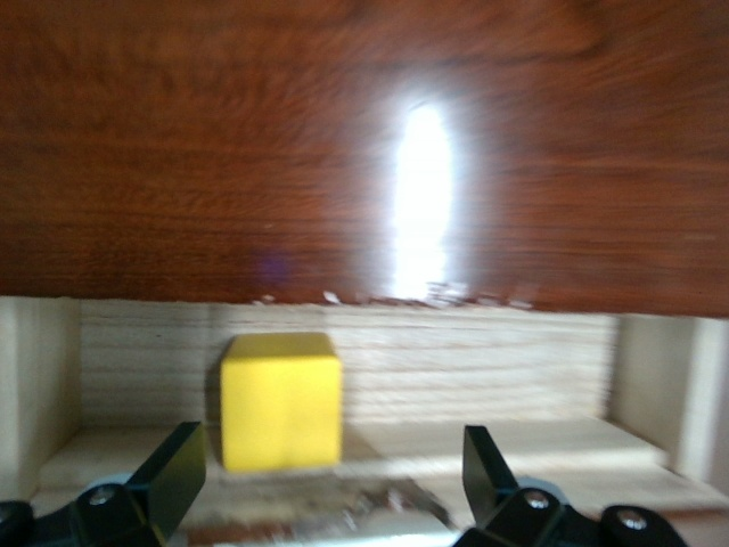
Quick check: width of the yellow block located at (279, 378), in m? Approx. 0.048 m.
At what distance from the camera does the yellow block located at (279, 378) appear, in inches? Approx. 7.1 in.
